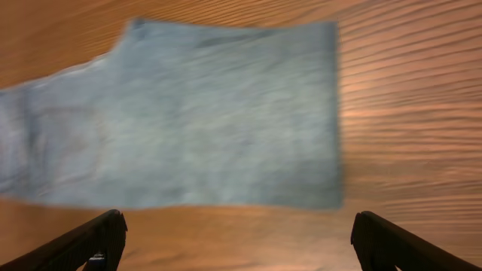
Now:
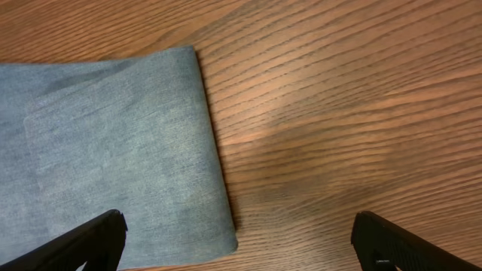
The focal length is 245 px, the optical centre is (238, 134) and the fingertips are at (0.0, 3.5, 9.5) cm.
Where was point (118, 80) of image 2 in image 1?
[267, 44]
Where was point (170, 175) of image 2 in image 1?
[298, 130]
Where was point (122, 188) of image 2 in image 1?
[250, 134]
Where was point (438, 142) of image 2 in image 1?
out of view
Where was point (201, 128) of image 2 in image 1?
[334, 94]
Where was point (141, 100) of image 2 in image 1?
[284, 62]
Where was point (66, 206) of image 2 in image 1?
[197, 142]
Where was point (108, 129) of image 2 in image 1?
[250, 83]
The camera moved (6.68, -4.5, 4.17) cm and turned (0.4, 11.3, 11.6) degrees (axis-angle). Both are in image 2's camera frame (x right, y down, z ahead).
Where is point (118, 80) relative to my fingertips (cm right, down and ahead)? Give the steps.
Match in image 1: (267, 44)
Lens distortion: small
With the camera's turn undone = (267, 44) rotated by (-0.4, -11.3, -11.6) degrees = (200, 47)
Parallax in x = 200 - 118 = 82 px
Pixels from centre = 200 - 238 = -38 px
Depth = (focal length × move right - pixels from centre × move ahead) / parallax = (245 × 6.68 - (-38) × 4.17) / 82 = (1636.6 - (-158.46)) / 82 = 1795.06 / 82 = 21.9 cm
Right of the camera = (x - centre x) × depth / focal length = (118 - 238) × 21.9 / 245 = -10.7 cm
Down from the camera = (y - centre y) × depth / focal length = (80 - 134) × 21.9 / 245 = -4.8 cm
Offset = (right, down, depth) - fingertips = (-10.7, -4.8, 21.9) - (0.0, 3.5, 9.5) = (-10.7, -8.3, 12.4) cm
Between the fingers? no
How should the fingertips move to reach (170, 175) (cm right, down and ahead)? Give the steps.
Match in image 1: (298, 130)
Lens distortion: small
With the camera's turn undone = (298, 130) rotated by (-0.4, -11.3, -11.6) degrees = (247, 125)
Parallax in x = 247 - 170 = 77 px
Pixels from centre = 247 - 238 = 9 px
Depth = (focal length × move right - pixels from centre × move ahead) / parallax = (245 × 6.68 - 9 × 4.17) / 77 = (1636.6 - 37.53) / 77 = 1599.07 / 77 = 20.8 cm
Right of the camera = (x - centre x) × depth / focal length = (170 - 238) × 20.8 / 245 = -5.8 cm
Down from the camera = (y - centre y) × depth / focal length = (175 - 134) × 20.8 / 245 = 3.5 cm
Offset = (right, down, depth) - fingertips = (-5.8, 3.5, 20.8) - (0.0, 3.5, 9.5) = (-5.8, 0.0, 11.3) cm
Between the fingers? no
